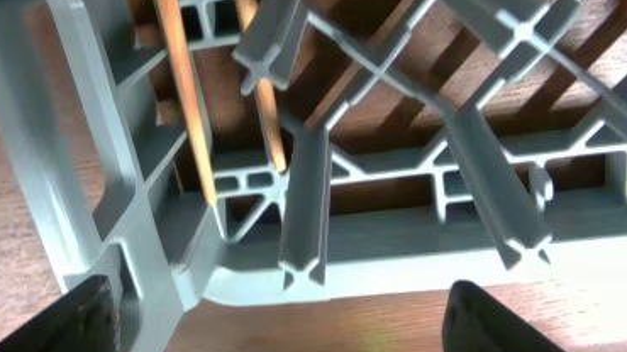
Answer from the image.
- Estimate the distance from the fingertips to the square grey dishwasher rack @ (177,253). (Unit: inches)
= 3.9
